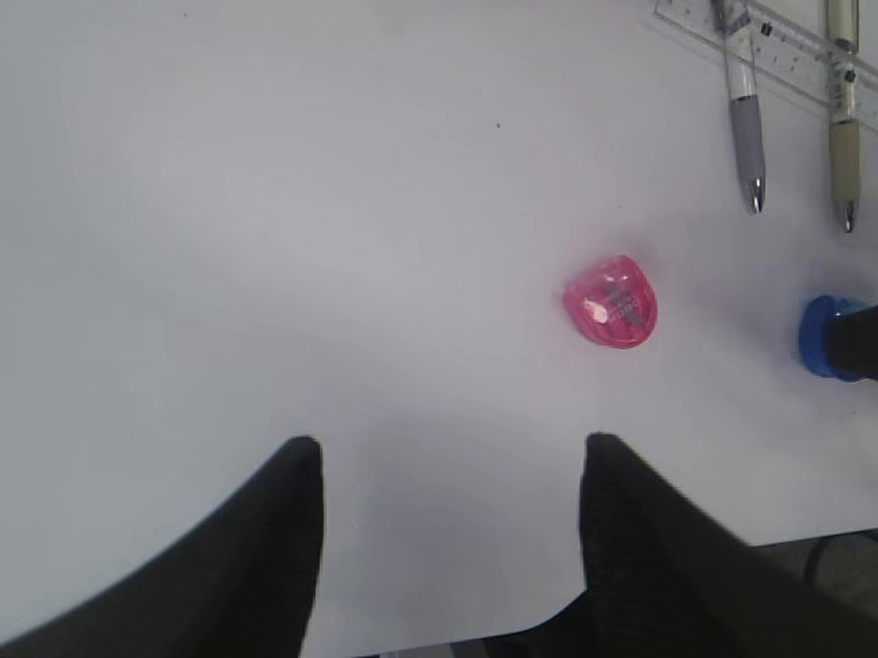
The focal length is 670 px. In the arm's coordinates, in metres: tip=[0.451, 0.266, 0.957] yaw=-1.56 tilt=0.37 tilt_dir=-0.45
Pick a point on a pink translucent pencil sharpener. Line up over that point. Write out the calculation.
Pink translucent pencil sharpener: at (611, 307)
Spot straight below the gripper: (376, 359)
Gap right in the image ≈ 0.106 m
Gap up in the image ≈ 0.025 m
Image right, in the arm's axes = (cos(yaw), sin(yaw)) = (cos(-1.56), sin(-1.56)) = (0.011, -1.000)
Image up, in the arm's axes = (-sin(yaw), cos(yaw)) = (1.000, 0.011)
Move = gap right · image right + gap up · image up = 0.106 · (0.011, -1.000) + 0.025 · (1.000, 0.011) = (0.026, -0.106) m
New position = tip + move = (0.451, 0.266) + (0.026, -0.106) = (0.477, 0.160) m
Length of the move = √(0.026² + (-0.106)²) = 0.109 m
Lined up to begin with (within 0.02 m)? 0.109 ≥ 0.02, so no
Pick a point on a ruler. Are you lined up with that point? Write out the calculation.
Ruler: at (797, 58)
Spot straight below the gripper: (376, 359)
Gap right in the image ≈ 0.207 m
Gap up in the image ≈ 0.149 m
Image right, in the arm's axes = (cos(yaw), sin(yaw)) = (cos(-1.56), sin(-1.56)) = (0.011, -1.000)
Image up, in the arm's axes = (-sin(yaw), cos(yaw)) = (1.000, 0.011)
Move = gap right · image right + gap up · image up = 0.207 · (0.011, -1.000) + 0.149 · (1.000, 0.011) = (0.151, -0.205) m
New position = tip + move = (0.451, 0.266) + (0.151, -0.205) = (0.602, 0.061) m
Length of the move = √(0.151² + (-0.205)²) = 0.255 m
Lined up (within 0.02 m)? 0.255 ≥ 0.02, so no
